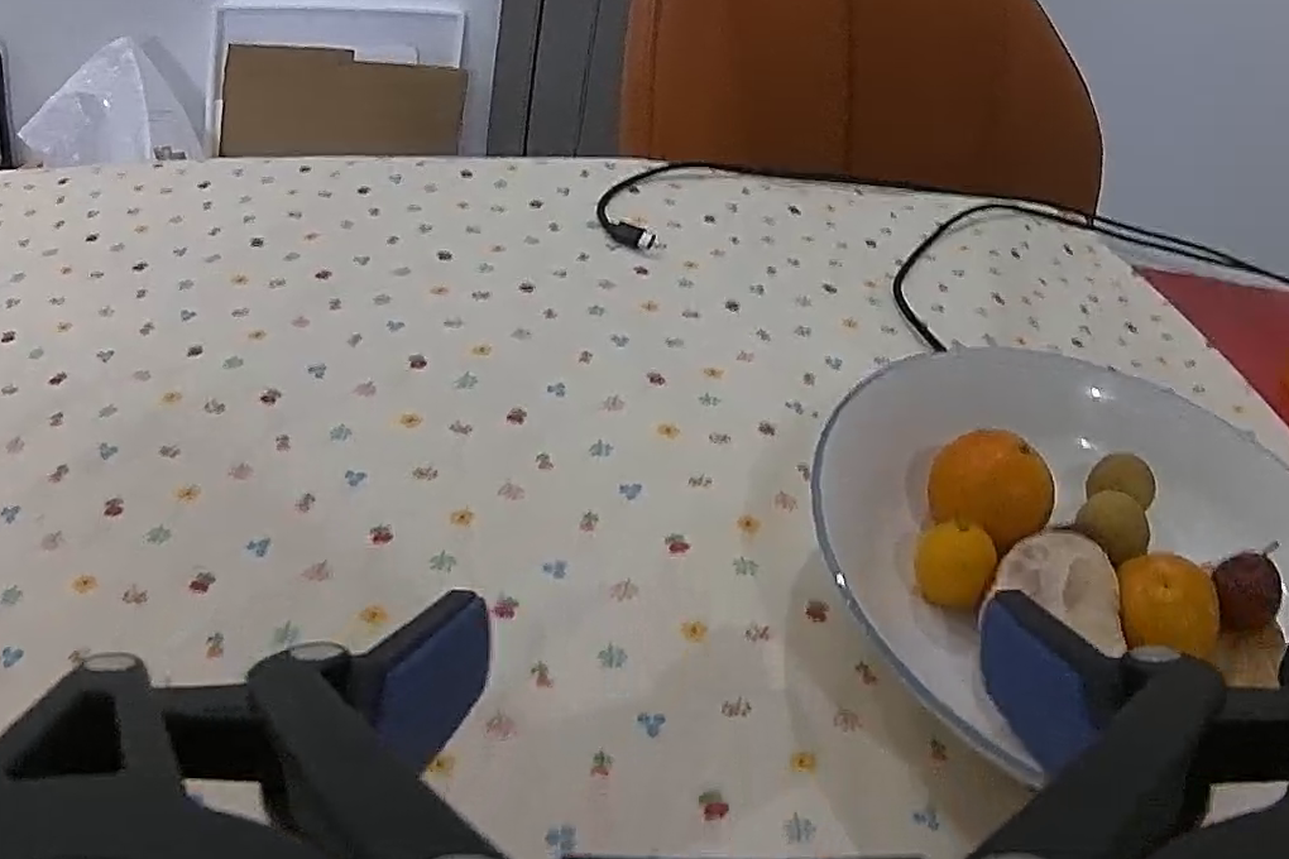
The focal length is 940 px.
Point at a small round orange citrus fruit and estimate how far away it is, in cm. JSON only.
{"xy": [991, 483], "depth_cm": 27.9}
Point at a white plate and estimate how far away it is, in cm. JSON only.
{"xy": [1230, 494], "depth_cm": 31.8}
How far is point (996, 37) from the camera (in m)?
0.731
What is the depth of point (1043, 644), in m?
0.125
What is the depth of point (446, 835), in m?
0.065
